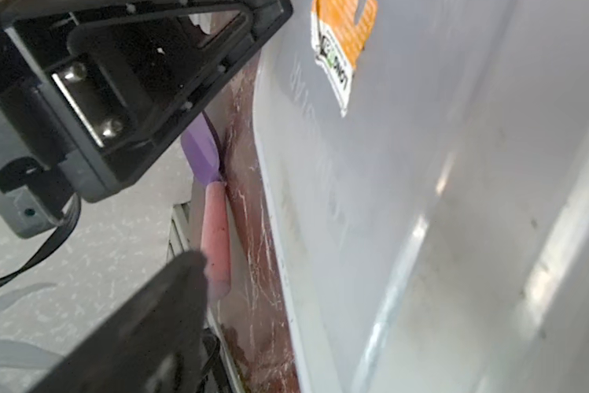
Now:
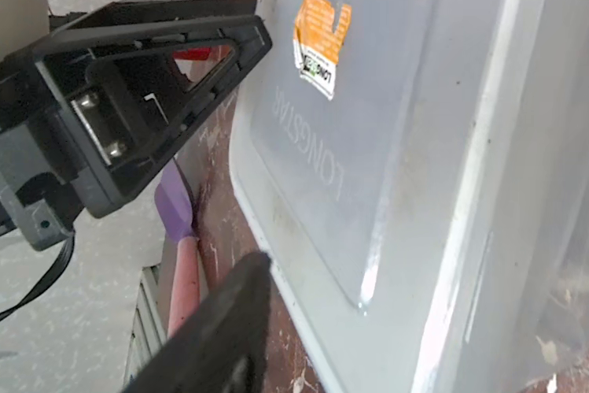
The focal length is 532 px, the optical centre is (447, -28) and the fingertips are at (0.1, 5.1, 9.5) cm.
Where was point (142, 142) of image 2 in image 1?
[141, 120]
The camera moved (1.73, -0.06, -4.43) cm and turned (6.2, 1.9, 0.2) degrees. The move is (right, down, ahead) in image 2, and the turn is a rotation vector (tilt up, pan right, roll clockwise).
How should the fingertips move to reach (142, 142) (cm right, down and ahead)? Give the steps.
Same point in image 1: (141, 120)
Lens distortion: small, but non-square pixels can throw off triangulation
Estimated depth ≈ 21.2 cm
Right of the camera ≈ -12.2 cm
Down from the camera ≈ 6.3 cm
Offset = (right, down, depth) - fingertips = (-12.2, 6.3, 21.2) - (0.1, 5.1, 9.5) = (-12.3, 1.2, 11.7) cm
Between the fingers? no
